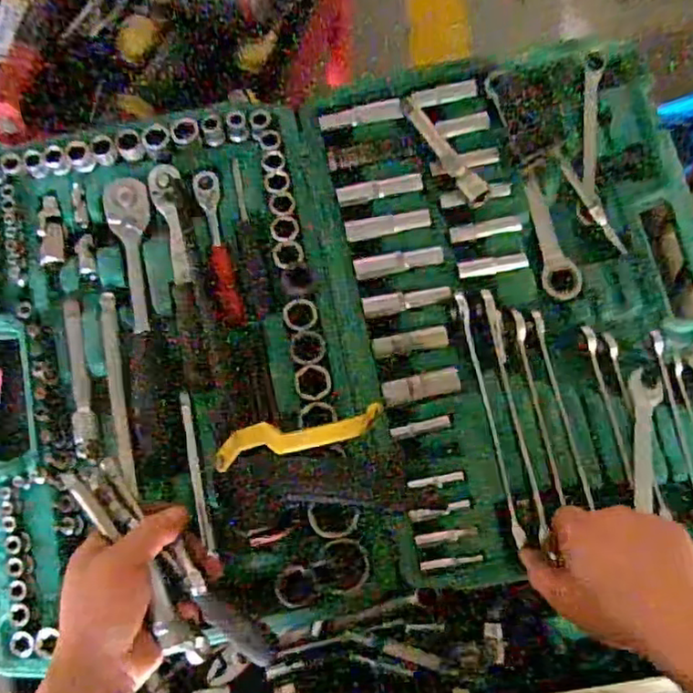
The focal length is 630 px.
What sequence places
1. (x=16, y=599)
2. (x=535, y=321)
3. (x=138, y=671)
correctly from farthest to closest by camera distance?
1. (x=535, y=321)
2. (x=16, y=599)
3. (x=138, y=671)

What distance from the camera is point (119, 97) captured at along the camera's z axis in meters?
0.716

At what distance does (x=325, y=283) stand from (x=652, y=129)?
1.089ft

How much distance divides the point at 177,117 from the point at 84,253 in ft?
0.487

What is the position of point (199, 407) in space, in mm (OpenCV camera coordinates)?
(-122, 51, 519)

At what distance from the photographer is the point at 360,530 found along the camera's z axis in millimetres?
490

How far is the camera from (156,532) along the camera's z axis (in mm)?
436

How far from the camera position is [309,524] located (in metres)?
0.484

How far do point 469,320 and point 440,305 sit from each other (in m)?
0.027

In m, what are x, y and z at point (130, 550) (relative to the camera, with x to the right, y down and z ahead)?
(-0.148, 0.140, 0.420)

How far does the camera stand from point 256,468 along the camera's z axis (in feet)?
1.582

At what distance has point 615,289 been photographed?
21.84 inches

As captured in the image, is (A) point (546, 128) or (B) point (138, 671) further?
(A) point (546, 128)

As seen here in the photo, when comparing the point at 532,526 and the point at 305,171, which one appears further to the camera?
the point at 305,171

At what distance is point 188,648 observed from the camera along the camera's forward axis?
424mm

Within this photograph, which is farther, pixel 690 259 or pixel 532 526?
pixel 690 259

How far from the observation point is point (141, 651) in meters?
0.400

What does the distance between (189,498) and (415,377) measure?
21.1cm

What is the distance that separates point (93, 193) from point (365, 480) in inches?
13.82

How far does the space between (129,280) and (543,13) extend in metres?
1.602

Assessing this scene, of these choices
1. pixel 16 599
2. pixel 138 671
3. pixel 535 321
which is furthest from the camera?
pixel 535 321

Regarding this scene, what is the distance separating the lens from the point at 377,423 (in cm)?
51.3

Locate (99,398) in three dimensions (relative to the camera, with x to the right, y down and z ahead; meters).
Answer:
(-0.207, 0.044, 0.526)
